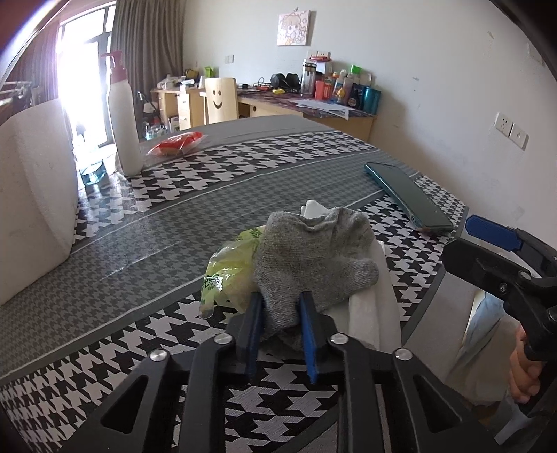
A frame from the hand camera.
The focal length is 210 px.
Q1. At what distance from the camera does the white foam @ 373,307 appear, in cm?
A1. 12.1

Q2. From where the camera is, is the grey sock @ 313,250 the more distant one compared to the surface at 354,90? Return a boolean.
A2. false

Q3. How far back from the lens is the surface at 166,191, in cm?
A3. 22.0

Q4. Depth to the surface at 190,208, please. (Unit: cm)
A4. 20.1

